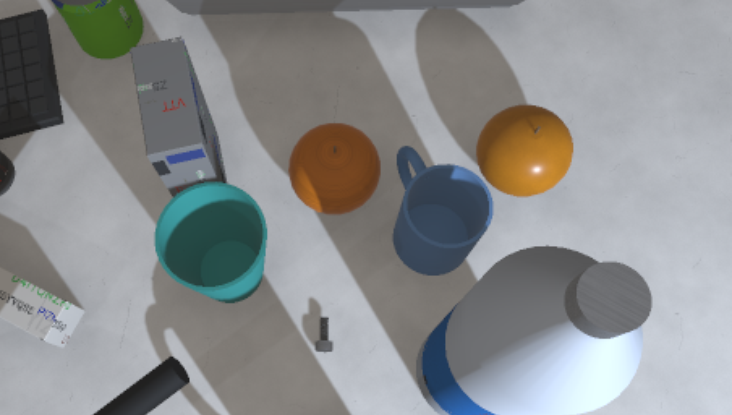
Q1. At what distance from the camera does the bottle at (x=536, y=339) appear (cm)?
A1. 33.1

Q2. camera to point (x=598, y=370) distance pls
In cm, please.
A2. 33.2

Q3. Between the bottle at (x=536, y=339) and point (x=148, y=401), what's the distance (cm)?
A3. 25.3

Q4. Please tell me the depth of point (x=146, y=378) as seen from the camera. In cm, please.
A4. 43.9

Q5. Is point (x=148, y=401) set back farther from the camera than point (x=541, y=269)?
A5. Yes.

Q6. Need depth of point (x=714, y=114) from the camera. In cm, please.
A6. 68.1

